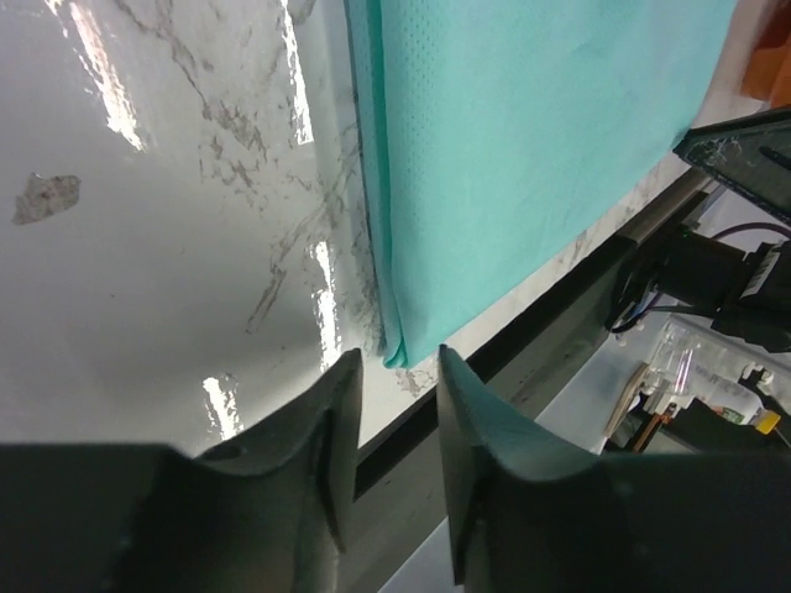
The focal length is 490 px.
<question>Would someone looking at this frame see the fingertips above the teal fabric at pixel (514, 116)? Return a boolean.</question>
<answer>false</answer>
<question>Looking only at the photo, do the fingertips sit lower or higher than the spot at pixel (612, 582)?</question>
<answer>higher</answer>
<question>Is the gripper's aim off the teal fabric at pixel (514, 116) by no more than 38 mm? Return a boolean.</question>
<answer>false</answer>
